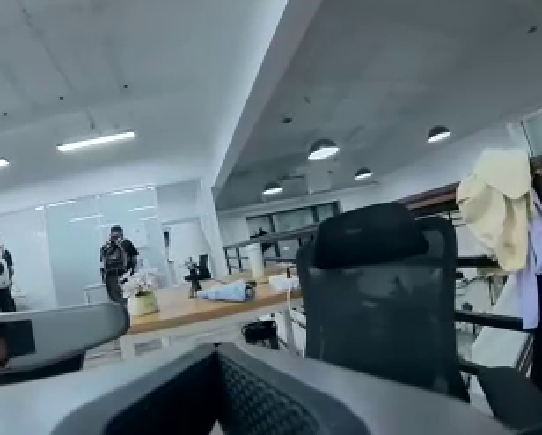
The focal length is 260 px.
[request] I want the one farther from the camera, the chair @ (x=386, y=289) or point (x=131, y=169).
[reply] point (x=131, y=169)
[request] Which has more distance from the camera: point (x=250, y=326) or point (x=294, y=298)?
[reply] point (x=250, y=326)
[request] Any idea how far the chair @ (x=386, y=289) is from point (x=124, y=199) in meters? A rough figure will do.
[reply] approx. 4.7 m
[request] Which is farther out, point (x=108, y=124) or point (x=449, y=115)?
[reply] point (x=449, y=115)
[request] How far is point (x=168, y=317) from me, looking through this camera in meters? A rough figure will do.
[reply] approx. 0.9 m
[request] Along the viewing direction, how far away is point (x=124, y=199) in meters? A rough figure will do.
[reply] approx. 4.3 m
